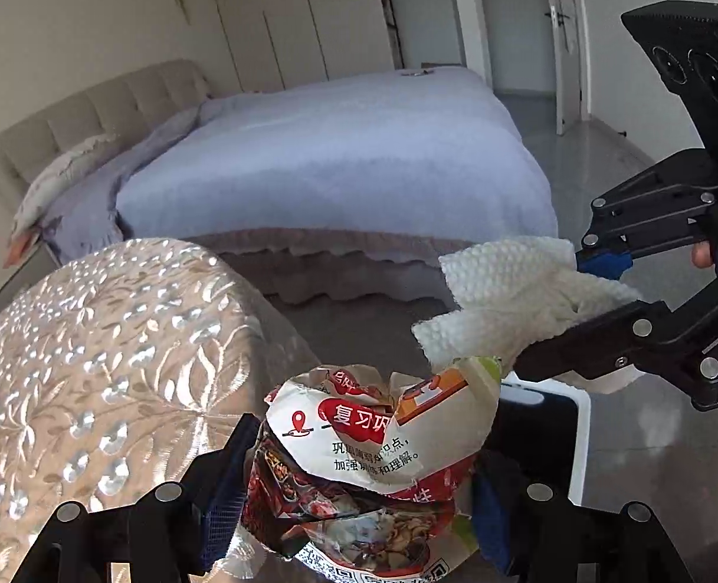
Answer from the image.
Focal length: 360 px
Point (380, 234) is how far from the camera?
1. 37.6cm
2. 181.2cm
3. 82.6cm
3
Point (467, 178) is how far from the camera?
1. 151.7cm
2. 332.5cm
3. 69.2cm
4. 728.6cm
3
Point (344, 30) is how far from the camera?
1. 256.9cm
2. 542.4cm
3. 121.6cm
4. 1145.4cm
1
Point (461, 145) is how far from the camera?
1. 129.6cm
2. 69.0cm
2
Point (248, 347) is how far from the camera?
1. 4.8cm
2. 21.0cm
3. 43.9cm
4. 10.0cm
2
